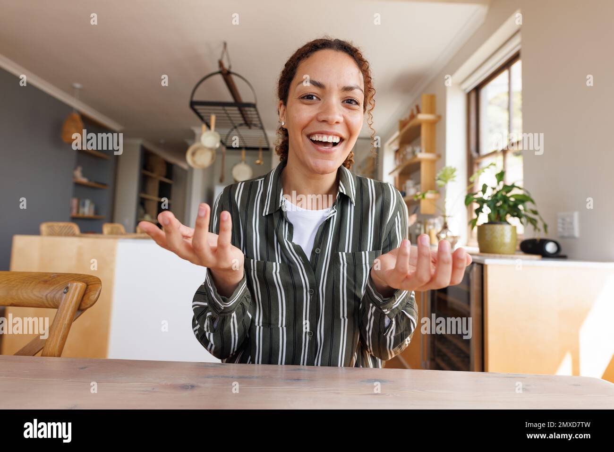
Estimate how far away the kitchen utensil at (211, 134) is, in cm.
365.8
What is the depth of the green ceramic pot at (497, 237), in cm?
170.8
